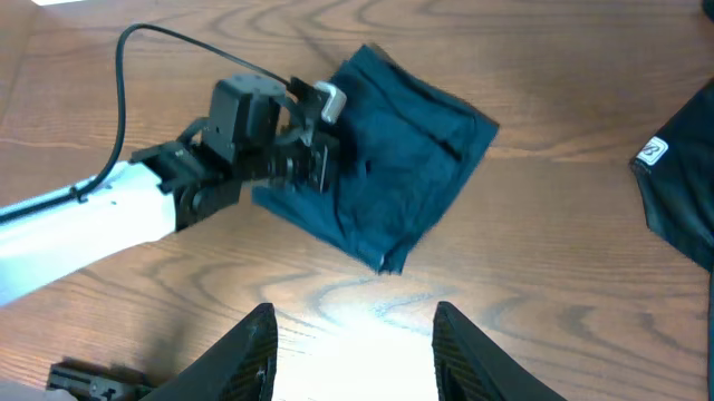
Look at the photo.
Relative to the camera, pixel (634, 39) sits at a depth of 0.476 m.
The real-world distance between pixel (253, 364) and pixel (676, 332) is approximately 0.516 m.
From the viewpoint of this photo, pixel (253, 364) is 0.072 m away.
Pixel (596, 32) is more remote from the camera than pixel (617, 363) by 0.081 m.
The distance between the lens and pixel (676, 332) is 0.401 m.
Pixel (555, 282) appears at a camera distance of 0.444 m.
The distance between the lens and pixel (68, 383) is 0.586 m.
